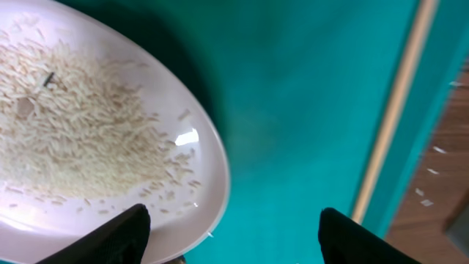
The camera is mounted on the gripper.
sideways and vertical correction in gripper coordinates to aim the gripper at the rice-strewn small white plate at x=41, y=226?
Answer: left 5.5 in, down 2.5 in
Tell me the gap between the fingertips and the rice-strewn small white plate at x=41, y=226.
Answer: 6.4 in
